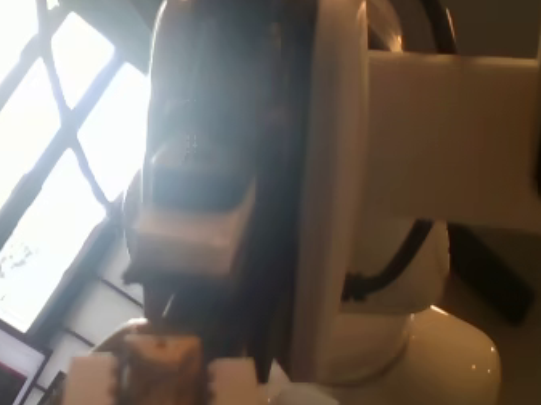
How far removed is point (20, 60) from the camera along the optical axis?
266.9cm

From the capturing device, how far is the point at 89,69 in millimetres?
2775

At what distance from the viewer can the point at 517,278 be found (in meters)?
3.405

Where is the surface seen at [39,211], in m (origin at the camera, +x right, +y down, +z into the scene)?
(-0.652, 0.026, 2.726)

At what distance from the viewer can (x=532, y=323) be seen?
11.043ft

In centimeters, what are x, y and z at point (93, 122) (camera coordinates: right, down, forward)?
(-50.8, -22.8, 278.5)

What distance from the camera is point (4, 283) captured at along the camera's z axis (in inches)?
106.13

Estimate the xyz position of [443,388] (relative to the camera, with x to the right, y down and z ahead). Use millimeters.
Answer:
(107, 115, 632)

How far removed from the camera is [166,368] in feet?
0.427

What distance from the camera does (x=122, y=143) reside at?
2.818 m

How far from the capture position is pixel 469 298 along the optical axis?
3.422m

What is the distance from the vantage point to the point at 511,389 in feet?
10.713
